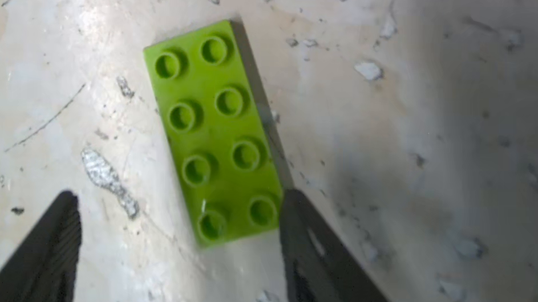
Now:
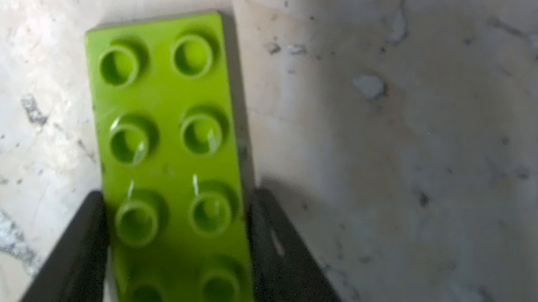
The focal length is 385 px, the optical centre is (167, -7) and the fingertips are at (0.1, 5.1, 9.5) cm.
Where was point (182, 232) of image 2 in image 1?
[228, 173]
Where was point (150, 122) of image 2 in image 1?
[195, 101]
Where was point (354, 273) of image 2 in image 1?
[365, 218]
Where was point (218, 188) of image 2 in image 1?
[248, 139]
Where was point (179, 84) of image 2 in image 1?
[209, 71]
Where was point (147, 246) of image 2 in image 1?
[205, 186]
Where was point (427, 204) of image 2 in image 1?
[422, 164]
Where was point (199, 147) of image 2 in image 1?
[229, 111]
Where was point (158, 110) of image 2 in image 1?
[199, 94]
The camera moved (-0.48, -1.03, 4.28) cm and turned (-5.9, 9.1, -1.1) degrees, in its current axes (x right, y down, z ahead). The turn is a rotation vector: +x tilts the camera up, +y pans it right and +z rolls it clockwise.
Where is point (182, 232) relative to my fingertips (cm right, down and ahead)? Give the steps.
In image 1: (228, 173)
Lens distortion: small
Without the rotation = (228, 173) rotated by (5.9, -9.1, 1.1) degrees = (162, 125)
Disparity in y = 125 − 232 = -107 px
Pixels from centre = 125 − (-7) = 132 px
Depth = (focal length × move down − pixels from centre × move ahead) ÷ disparity = (385 × (-1.03) − 132 × 4.28) ÷ (-107) = (-396.55 − 564.96) ÷ (-107) = -961.51 ÷ (-107) = 9.0 cm
Right of the camera ≈ 0.3 cm
Down from the camera ≈ 5.2 cm
From the fingertips = (right, down, depth) − fingertips = (0.3, 5.2, 9.0) − (0.1, 5.1, 9.5) = (0.2, 0.1, -0.5) cm
Would the fingertips close on that exact spot? yes
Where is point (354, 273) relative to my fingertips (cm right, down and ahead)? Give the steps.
In image 1: (365, 218)
Lens distortion: small
Without the rotation = (365, 218) rotated by (5.9, -9.1, 1.1) degrees = (282, 159)
Disparity in y = 159 − 273 = -114 px
Pixels from centre = 159 − (-7) = 166 px
Depth = (focal length × move down − pixels from centre × move ahead) ÷ disparity = (385 × (-1.03) − 166 × 4.28) ÷ (-114) = (-396.55 − 710.48) ÷ (-114) = -1107.03 ÷ (-114) = 9.7 cm
Right of the camera ≈ 4.7 cm
Down from the camera ≈ 6.6 cm
From the fingertips = (right, down, depth) − fingertips = (4.7, 6.6, 9.7) − (0.1, 5.1, 9.5) = (4.6, 1.5, 0.2) cm
Would the fingertips close on that exact spot? maybe
